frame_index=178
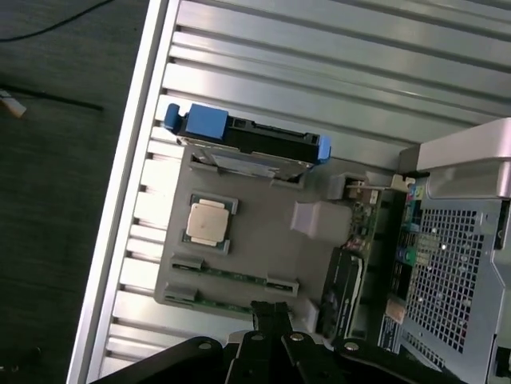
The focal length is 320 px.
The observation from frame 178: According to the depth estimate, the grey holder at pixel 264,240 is 36.8 cm from the camera.
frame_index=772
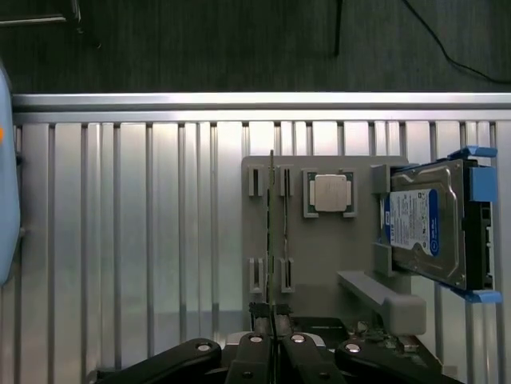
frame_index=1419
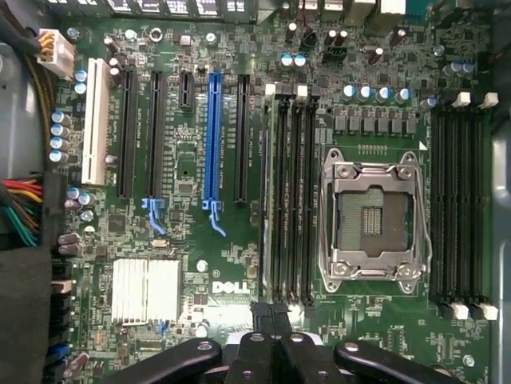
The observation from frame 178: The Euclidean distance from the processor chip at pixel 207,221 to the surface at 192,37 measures 22.7 cm.
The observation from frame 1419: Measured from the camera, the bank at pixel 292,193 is 22.7 cm away.
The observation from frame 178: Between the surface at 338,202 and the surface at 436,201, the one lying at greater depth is the surface at 338,202.
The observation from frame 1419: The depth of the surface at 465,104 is 21.8 cm.
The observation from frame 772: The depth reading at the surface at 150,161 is 38.9 cm.
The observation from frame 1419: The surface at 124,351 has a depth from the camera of 22.0 cm.
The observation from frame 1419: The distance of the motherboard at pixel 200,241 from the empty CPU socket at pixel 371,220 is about 12.4 cm.
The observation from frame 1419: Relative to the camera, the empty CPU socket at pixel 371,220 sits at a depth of 22.7 cm.
